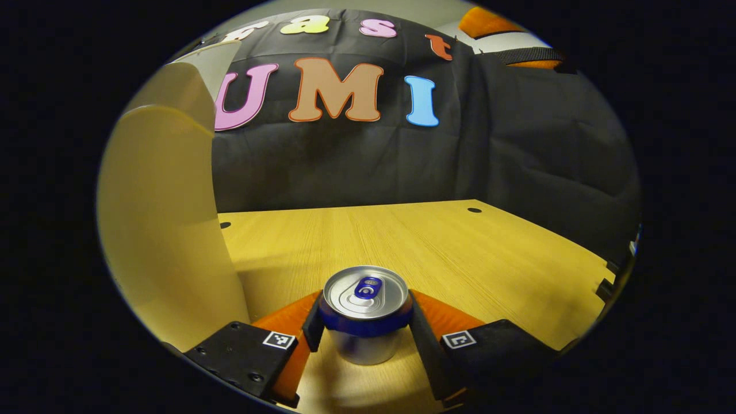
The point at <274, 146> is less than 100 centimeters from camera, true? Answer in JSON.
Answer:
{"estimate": true}
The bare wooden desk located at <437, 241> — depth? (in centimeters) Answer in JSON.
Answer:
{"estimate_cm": 37.9}
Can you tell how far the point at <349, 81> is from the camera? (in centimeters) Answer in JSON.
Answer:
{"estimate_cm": 46.9}
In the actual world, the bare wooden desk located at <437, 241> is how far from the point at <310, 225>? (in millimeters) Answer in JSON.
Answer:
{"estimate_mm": 315}
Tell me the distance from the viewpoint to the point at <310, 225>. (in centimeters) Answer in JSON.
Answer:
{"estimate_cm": 45.2}
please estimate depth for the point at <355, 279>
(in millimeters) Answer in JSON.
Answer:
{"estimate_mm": 131}
